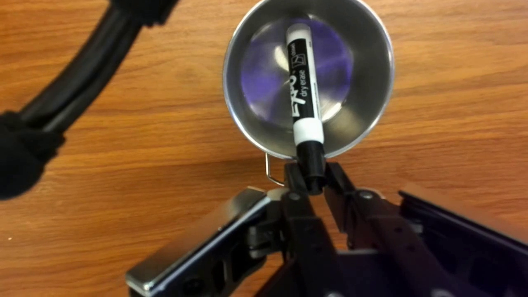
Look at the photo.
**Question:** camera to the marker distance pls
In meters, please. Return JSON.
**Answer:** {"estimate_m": 0.172}

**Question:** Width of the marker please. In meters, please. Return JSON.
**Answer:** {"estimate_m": 0.016}

